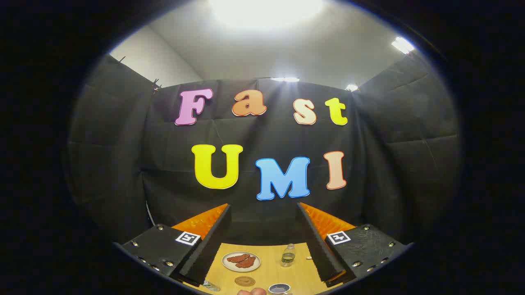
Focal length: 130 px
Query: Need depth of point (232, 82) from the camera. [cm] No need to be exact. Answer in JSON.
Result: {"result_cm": 86}
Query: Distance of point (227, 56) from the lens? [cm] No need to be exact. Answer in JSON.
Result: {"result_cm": 157}
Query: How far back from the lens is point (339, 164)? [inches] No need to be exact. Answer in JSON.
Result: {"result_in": 32}
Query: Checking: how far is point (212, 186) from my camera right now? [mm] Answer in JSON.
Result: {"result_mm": 715}
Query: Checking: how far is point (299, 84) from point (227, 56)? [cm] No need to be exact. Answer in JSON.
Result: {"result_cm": 163}
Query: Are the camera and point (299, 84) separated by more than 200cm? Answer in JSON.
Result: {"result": false}
